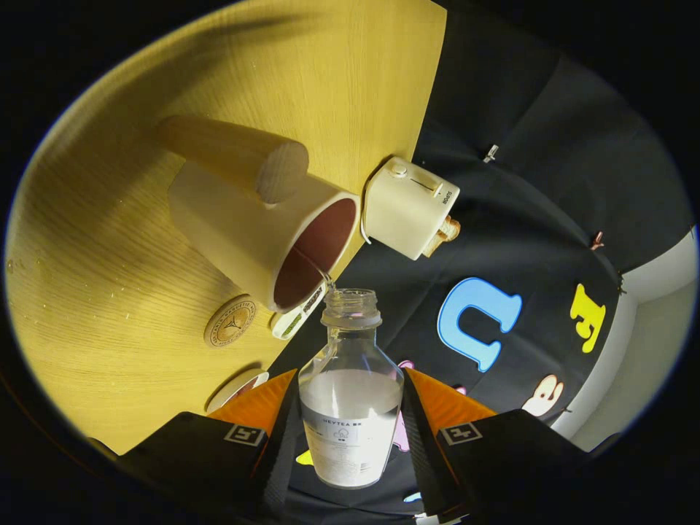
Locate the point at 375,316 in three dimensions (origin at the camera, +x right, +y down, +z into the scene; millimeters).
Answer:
(13, 31, 119)

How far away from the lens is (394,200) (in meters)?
0.406

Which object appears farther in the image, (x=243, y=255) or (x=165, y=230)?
(x=165, y=230)

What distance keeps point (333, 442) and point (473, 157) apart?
1.241m

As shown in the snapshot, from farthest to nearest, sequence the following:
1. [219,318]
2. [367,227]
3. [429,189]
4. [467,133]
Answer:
[467,133]
[367,227]
[429,189]
[219,318]

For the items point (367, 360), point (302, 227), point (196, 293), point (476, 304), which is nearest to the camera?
point (302, 227)

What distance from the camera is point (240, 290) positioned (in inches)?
9.91

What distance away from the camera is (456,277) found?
74.4 cm

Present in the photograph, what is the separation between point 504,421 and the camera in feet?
0.189

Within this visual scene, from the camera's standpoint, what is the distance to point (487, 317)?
690 mm

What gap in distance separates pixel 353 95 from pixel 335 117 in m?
0.051

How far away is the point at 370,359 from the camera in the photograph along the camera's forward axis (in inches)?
4.45

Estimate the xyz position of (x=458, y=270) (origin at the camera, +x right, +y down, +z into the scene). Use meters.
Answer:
(0.367, 0.027, 0.753)

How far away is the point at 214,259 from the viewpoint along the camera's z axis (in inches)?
4.21

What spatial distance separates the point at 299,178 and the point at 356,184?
1.106 ft

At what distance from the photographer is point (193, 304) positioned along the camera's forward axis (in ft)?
0.621

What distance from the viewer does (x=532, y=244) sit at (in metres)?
0.792

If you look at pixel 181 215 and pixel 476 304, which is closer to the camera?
pixel 181 215

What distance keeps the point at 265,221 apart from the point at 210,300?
17.7 centimetres

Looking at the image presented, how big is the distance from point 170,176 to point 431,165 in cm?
104.6

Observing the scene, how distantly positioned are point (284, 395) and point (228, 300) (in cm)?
17.1

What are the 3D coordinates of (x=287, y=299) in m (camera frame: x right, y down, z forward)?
(-0.031, 0.021, 0.114)
